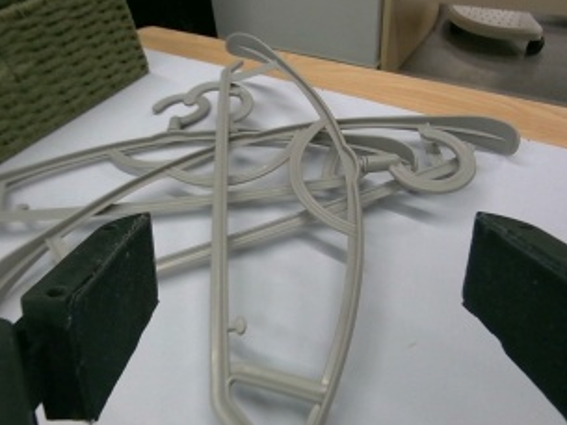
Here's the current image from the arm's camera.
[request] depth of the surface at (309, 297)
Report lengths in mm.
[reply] 259 mm
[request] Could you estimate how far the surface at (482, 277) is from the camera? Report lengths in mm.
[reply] 95 mm
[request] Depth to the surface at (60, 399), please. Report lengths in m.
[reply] 0.068 m
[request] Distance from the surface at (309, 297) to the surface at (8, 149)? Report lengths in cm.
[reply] 34.4 cm
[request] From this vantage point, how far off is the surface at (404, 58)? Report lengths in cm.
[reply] 162.4 cm
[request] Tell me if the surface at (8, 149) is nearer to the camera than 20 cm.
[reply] no
